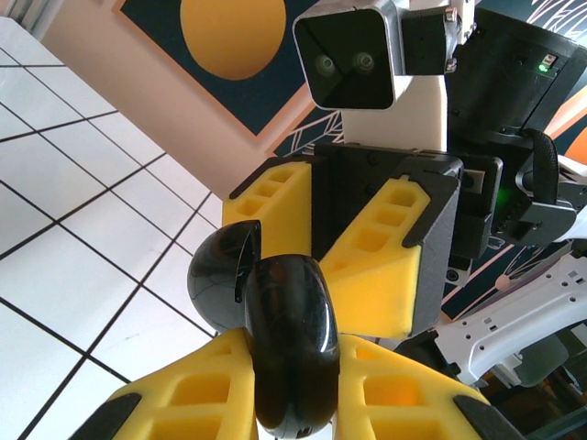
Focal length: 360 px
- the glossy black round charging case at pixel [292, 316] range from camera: 7 centimetres.
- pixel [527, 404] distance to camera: 339 centimetres.
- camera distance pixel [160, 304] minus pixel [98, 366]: 9 centimetres.
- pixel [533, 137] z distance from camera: 22 centimetres.
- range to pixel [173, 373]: 7 centimetres.
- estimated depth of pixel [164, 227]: 47 centimetres.
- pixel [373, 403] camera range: 7 centimetres.
